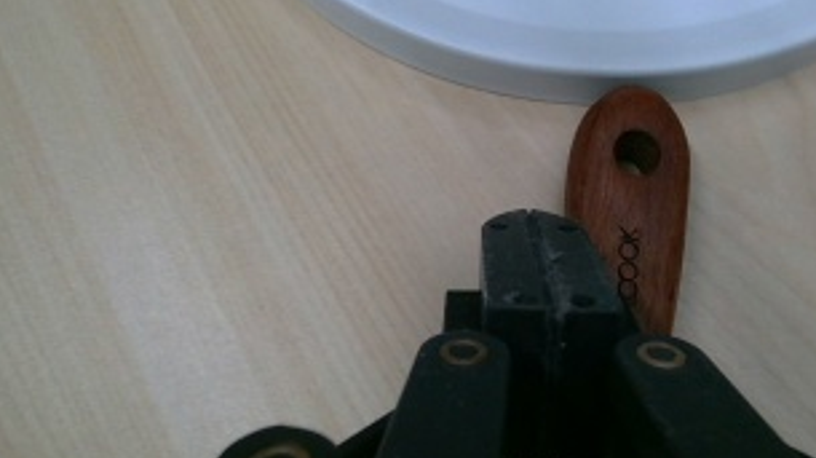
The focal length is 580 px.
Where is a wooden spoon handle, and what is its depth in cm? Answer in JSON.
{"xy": [630, 156], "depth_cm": 10.2}
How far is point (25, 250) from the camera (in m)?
0.125
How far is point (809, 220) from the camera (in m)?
0.120
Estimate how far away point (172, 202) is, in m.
0.128
